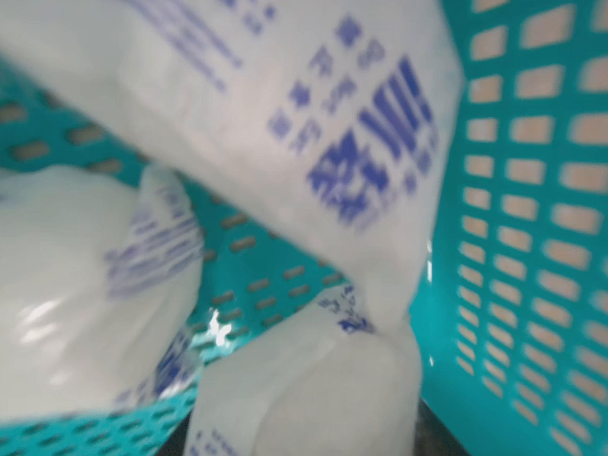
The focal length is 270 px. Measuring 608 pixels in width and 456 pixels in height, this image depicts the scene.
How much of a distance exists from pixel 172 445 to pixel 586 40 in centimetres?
12.4

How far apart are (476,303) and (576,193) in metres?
0.061

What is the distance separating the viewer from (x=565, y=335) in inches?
3.48

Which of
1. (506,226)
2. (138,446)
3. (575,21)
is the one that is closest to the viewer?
(575,21)

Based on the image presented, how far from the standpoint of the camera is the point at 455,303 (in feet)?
0.411

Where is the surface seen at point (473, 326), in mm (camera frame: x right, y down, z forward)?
(78, 43, 122)

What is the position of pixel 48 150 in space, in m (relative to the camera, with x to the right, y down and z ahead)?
(-0.066, -0.019, 0.069)

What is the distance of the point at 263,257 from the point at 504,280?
0.091m

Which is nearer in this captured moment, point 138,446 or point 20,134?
point 20,134

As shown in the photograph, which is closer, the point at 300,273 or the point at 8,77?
the point at 8,77

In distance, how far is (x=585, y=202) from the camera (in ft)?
0.225

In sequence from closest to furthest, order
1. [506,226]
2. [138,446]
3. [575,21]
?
[575,21] → [506,226] → [138,446]

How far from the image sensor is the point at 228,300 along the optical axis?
10.5cm

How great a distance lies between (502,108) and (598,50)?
2.0 centimetres

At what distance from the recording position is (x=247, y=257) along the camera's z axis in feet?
0.328

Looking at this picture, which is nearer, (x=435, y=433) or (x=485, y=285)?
(x=435, y=433)

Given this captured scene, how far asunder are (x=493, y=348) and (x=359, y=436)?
91 mm

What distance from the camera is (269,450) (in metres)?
0.059

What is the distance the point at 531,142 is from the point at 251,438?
0.326 feet

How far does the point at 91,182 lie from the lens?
62mm

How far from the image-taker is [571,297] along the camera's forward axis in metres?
0.082

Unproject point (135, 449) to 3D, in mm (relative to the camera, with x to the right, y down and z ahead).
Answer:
(-80, 98, 119)

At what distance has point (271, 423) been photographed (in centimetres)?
6.0
